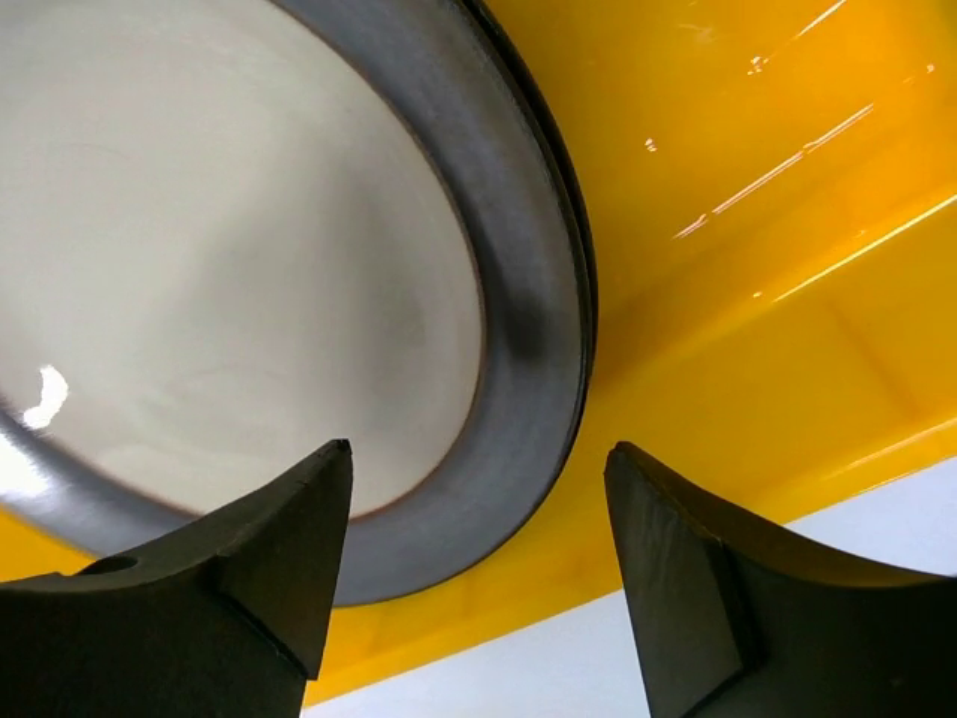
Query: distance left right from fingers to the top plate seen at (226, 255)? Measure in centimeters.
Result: left: 6.7
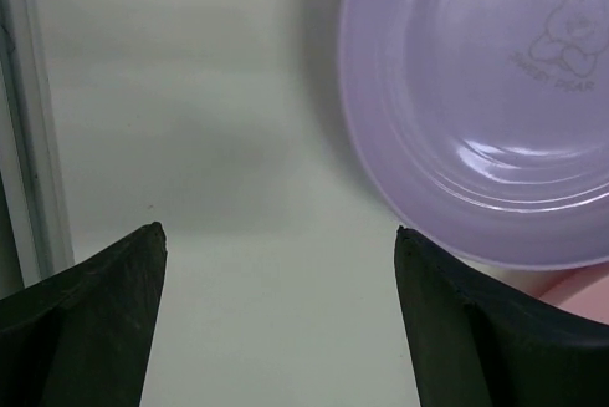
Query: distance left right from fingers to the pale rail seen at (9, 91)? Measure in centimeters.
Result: left: 11.8
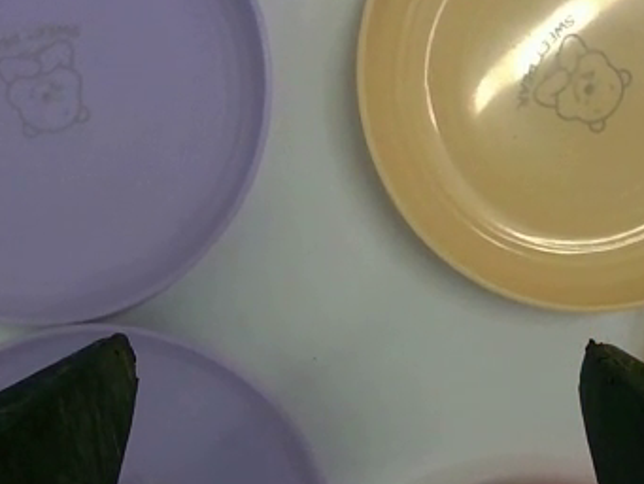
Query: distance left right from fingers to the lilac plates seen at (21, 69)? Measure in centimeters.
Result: left: 14.9
